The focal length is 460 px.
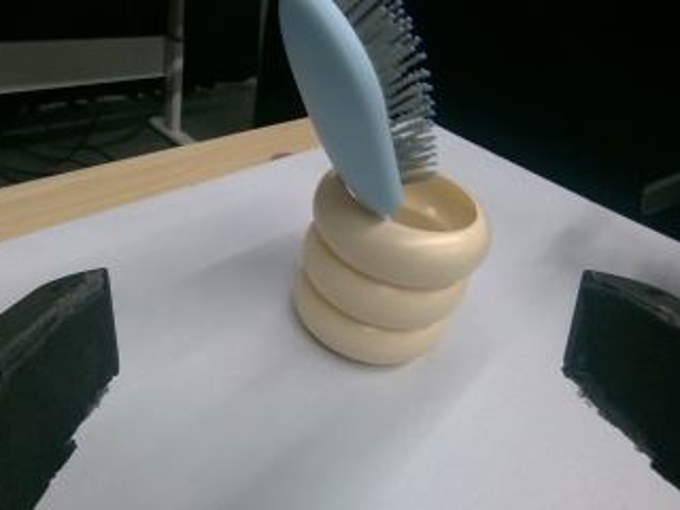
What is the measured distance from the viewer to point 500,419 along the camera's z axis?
283 millimetres

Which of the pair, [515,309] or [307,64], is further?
[515,309]

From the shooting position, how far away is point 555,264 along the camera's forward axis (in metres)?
0.441

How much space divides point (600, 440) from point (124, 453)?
0.272m

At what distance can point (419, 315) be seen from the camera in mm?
258

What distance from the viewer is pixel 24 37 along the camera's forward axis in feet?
4.594

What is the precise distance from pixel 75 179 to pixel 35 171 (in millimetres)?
1291

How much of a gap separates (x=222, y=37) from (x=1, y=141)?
3.627 ft

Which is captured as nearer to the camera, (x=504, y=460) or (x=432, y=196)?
(x=504, y=460)

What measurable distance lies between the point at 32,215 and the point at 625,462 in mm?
440

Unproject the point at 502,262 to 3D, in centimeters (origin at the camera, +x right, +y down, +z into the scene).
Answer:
(14.2, 0.7, 42.1)

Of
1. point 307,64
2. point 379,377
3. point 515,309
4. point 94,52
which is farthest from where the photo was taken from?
point 94,52

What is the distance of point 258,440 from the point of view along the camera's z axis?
22.9cm

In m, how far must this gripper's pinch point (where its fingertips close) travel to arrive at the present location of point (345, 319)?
0.156

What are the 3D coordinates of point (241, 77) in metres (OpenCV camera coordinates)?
(-0.519, -0.928, 2.373)

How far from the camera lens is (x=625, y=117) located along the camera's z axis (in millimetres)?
947

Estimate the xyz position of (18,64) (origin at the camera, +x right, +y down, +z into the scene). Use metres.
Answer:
(-0.957, -0.567, 1.284)

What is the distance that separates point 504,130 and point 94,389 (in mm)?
1169

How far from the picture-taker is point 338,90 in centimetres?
16.9

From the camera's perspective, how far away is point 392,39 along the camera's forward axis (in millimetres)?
169

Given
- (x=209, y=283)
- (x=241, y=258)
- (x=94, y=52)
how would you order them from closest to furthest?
(x=209, y=283), (x=241, y=258), (x=94, y=52)

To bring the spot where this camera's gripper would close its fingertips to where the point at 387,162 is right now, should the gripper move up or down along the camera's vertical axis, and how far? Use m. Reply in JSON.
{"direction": "up", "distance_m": 0.046}

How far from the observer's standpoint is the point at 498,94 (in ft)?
3.635

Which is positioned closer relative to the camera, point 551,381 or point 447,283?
point 447,283

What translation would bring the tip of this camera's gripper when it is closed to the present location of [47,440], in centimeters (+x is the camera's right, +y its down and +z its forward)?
(-4.2, 1.9, -5.1)

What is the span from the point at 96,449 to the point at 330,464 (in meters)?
0.112

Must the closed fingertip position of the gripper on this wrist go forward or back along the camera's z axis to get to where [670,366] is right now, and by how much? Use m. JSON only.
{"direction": "back", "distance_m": 0.040}
